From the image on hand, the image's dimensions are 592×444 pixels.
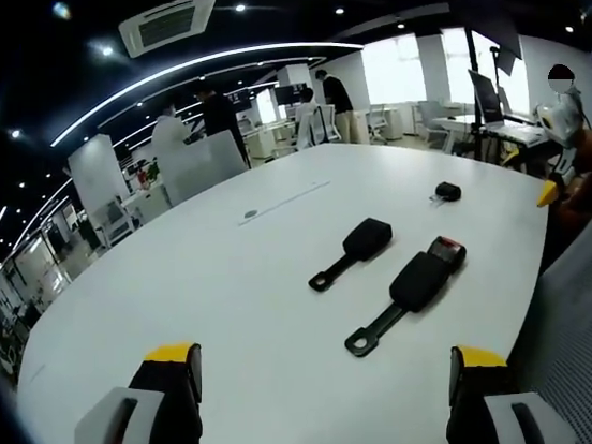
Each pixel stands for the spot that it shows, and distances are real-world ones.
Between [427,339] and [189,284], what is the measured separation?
41.2cm

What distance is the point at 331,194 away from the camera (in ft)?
1.894

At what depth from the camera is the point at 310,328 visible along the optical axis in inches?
9.91

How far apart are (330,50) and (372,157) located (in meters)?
5.740

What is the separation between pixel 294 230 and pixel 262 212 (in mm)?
161

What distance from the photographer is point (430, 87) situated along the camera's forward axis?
3.169 meters

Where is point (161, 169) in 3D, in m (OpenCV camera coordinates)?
(-0.722, -0.284, 1.040)

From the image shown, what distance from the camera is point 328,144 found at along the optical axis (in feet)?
4.071

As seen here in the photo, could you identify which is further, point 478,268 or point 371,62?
point 371,62

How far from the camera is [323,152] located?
41.90 inches

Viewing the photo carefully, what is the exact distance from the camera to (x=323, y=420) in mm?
148

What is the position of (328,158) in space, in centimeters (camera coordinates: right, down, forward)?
(13.4, -27.2, 93.4)

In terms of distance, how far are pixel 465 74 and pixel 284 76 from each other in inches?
177.84

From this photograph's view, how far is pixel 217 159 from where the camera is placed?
1170 millimetres

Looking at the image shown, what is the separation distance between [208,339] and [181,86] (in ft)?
19.747

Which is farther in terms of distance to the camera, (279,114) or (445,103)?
(279,114)

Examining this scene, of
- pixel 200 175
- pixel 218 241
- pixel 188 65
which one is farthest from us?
pixel 188 65

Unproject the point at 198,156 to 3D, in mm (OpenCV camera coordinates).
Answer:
(-534, -361, 1126)

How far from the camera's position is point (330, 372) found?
7.63 inches

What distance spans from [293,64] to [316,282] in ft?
21.488

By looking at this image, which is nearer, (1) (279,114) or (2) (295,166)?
(2) (295,166)

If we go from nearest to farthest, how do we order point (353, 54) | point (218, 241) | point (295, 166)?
point (218, 241), point (295, 166), point (353, 54)

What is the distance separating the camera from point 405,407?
135 mm
